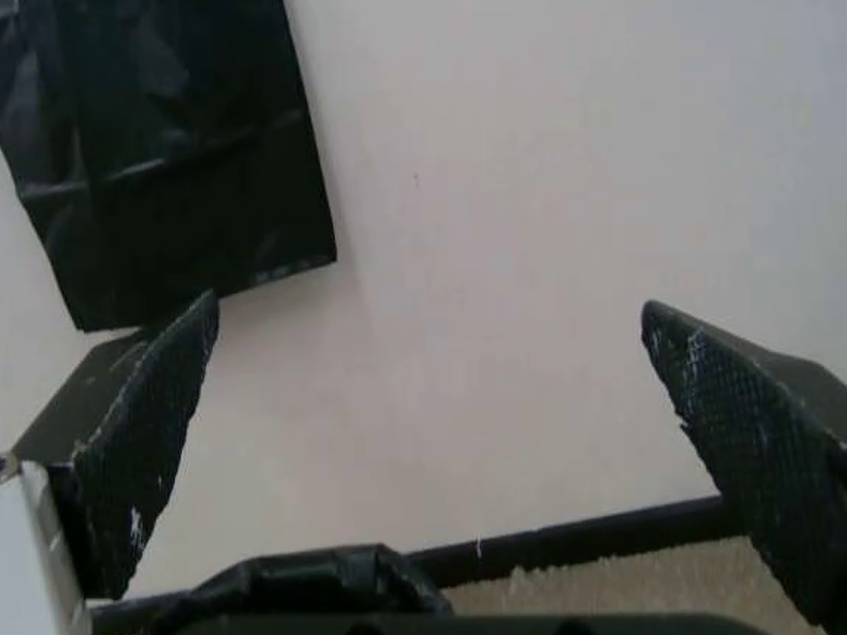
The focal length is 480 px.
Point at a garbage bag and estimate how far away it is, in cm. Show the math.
Pixel: (134, 66)
Opposite edges: (1, 146), (300, 74)
Size in pixels = sqrt((300 - 1)^2 + (146 - 74)^2) = 308 px
True size: about 29.9 cm
Distance = focal length * true size / size in pixels = 480 * 29.9 / 308 = 46.6 cm
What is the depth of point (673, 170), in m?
0.477
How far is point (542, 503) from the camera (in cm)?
63.5
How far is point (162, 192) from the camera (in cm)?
46.6
